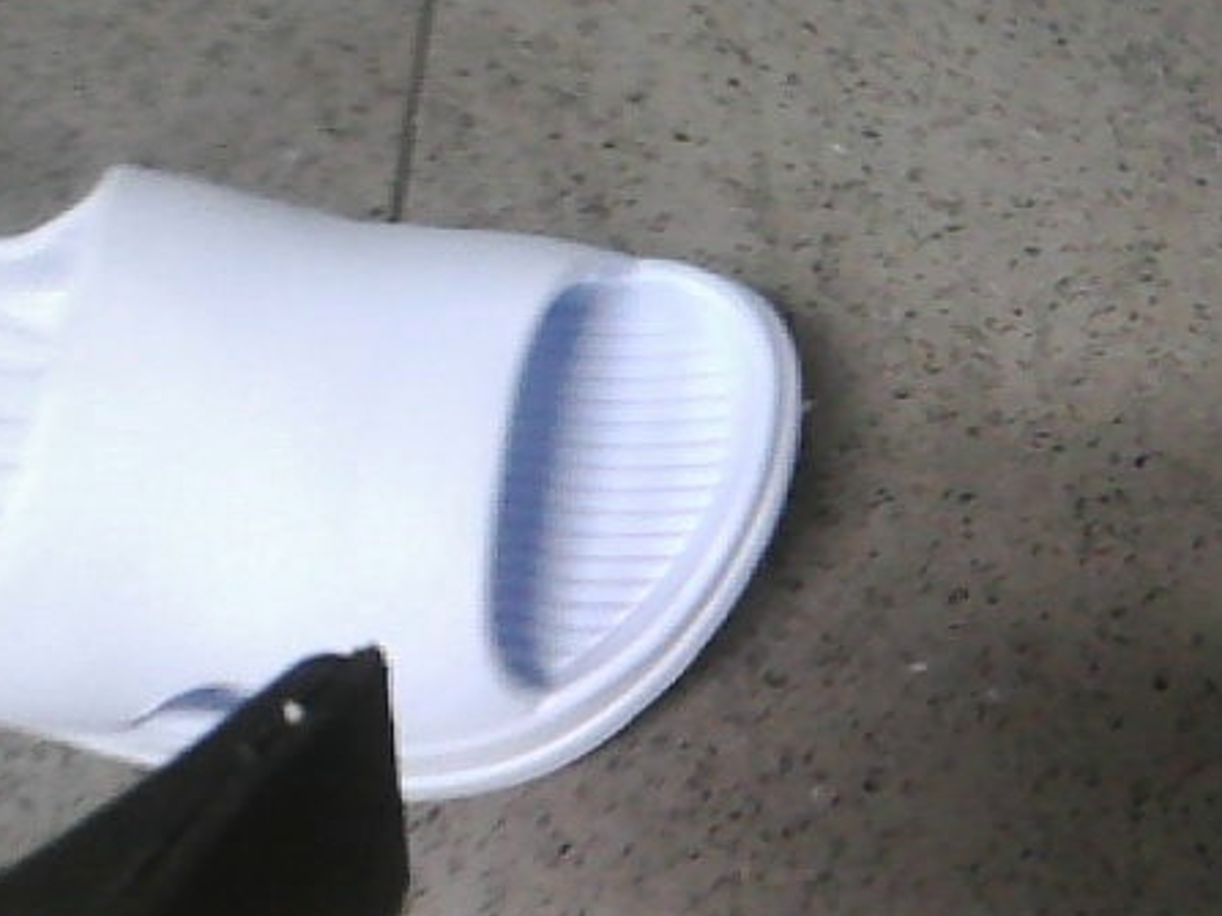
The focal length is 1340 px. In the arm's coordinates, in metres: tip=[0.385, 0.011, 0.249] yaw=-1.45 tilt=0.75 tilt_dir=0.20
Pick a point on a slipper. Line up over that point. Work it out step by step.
Slipper: pixel (244, 433)
Where the gripper would land: (877, 838)
Error right in the picture ~ -0.099 m
Error up in the picture ~ 0.062 m
Picture right, in the arm's axes = (cos(yaw), sin(yaw)) = (cos(-1.45), sin(-1.45)) = (0.121, -0.993)
Picture up, in the arm's axes = (-sin(yaw), cos(yaw)) = (0.993, 0.121)
Move = error right * picture right + error up * picture up = -0.099 * (0.121, -0.993) + 0.062 * (0.993, 0.121) = (0.050, 0.106) m
Target = tip + move = (0.385, 0.011) + (0.050, 0.106) = (0.435, 0.117) m
Distance to move = sqrt(0.050**2 + 0.106**2) = 0.117 m
Already lined up (within 0.02 m)? 0.117 >= 0.02, so no
